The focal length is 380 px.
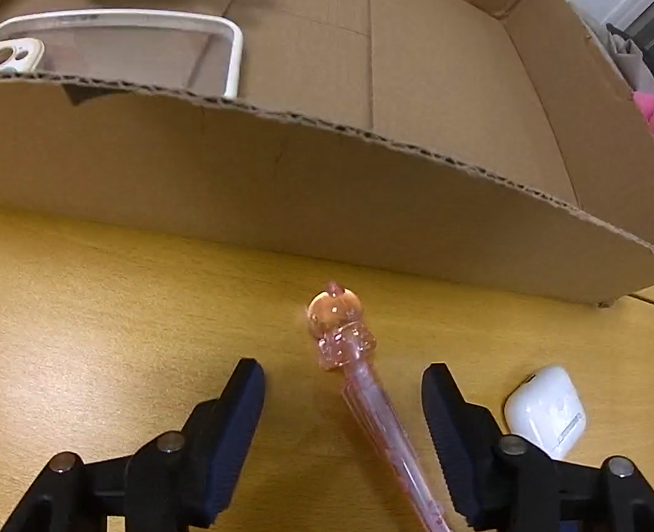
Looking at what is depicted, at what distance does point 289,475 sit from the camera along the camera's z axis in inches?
4.60

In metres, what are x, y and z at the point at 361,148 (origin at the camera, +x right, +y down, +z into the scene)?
(0.007, -0.023, 0.071)

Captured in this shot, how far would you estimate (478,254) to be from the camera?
0.415 feet

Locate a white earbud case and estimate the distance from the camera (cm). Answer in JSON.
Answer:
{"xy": [546, 409], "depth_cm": 13.8}

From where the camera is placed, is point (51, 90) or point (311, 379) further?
point (311, 379)

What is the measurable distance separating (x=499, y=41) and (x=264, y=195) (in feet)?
1.123

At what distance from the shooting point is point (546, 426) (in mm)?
135

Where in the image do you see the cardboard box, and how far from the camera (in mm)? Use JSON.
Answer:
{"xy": [241, 161], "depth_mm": 78}

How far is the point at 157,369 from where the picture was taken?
116mm

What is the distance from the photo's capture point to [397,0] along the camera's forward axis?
25.9cm

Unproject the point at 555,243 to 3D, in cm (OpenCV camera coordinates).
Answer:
(7.5, -0.7, 10.9)

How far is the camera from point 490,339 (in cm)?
16.6

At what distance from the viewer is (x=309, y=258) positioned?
15.1cm

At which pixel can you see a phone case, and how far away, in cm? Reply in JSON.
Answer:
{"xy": [116, 48], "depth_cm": 15.0}

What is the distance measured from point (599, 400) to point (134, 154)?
10.02 inches

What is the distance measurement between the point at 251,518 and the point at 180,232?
0.102 metres

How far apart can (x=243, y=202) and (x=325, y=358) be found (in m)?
0.063

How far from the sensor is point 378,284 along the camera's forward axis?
0.517ft

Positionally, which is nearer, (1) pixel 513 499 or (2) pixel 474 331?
(1) pixel 513 499

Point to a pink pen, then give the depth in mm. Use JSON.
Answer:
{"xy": [378, 416], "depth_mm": 121}
